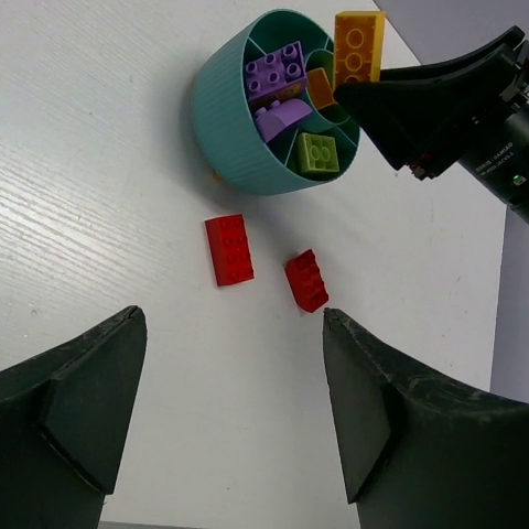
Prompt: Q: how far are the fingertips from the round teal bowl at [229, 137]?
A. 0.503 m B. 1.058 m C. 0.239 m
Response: C

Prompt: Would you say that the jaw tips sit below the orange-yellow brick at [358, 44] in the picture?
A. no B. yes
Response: B

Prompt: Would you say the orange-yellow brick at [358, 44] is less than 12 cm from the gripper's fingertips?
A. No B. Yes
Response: A

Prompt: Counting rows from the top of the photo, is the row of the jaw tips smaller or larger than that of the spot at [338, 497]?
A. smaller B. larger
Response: A

